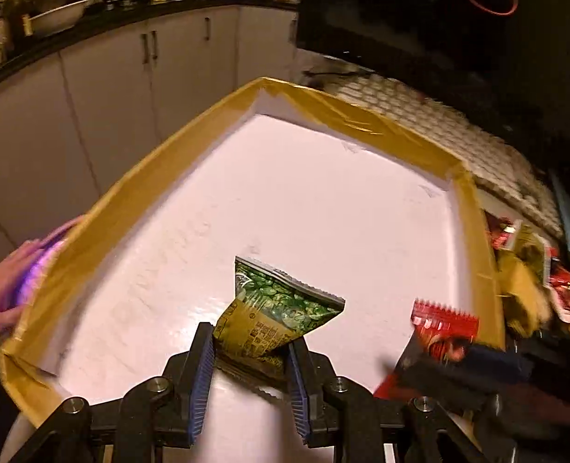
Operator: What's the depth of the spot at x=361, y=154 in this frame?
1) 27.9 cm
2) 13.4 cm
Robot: 1)
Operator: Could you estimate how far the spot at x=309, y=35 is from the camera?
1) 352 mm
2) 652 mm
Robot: 1)
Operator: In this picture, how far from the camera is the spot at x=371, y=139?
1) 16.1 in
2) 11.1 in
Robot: 2)
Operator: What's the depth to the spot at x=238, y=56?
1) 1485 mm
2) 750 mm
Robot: 1)
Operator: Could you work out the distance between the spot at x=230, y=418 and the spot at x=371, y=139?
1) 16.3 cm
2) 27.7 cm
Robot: 2)
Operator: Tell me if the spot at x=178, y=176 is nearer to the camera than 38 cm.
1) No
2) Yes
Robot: 2)
